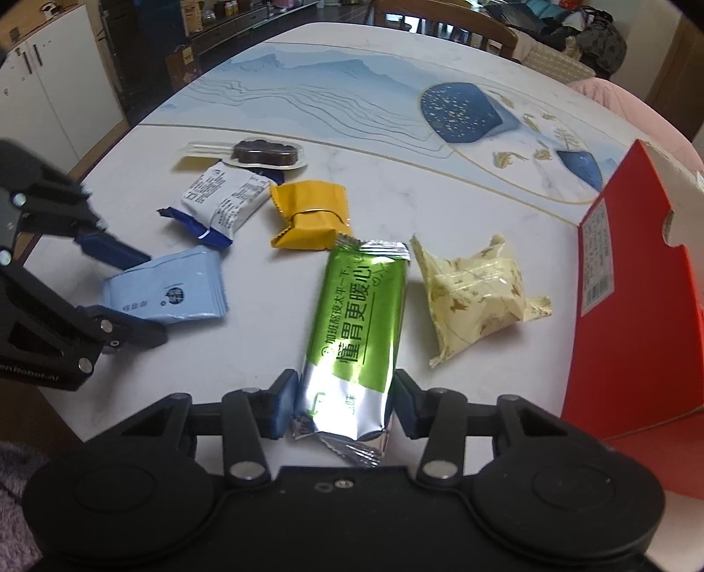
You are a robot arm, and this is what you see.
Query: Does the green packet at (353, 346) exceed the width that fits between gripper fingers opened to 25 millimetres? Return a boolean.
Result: true
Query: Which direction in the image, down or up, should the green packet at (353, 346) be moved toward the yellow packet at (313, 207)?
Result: up
